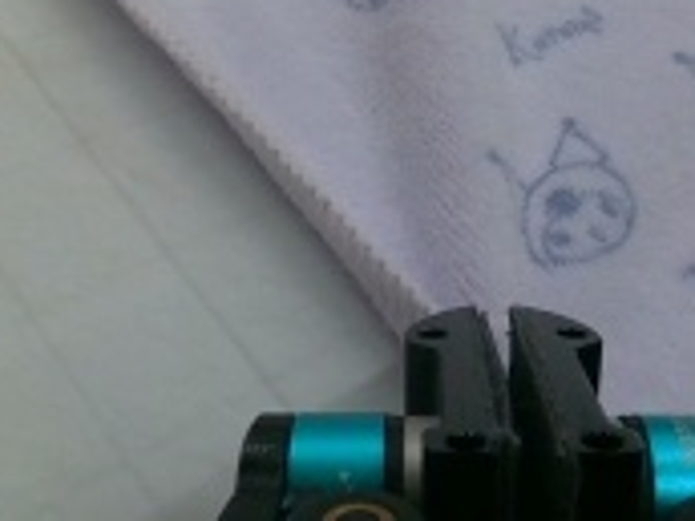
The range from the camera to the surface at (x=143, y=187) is 13 centimetres.
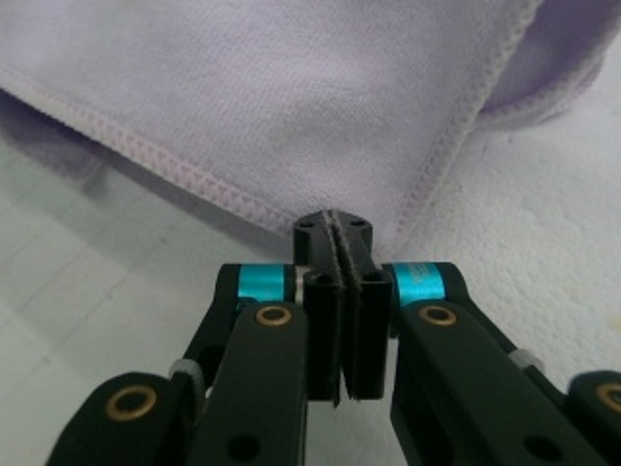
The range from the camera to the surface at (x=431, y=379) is 6 centimetres.
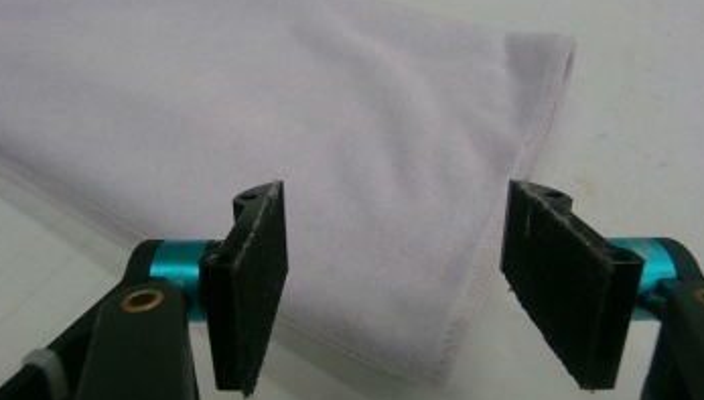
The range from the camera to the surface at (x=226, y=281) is 7 centimetres.
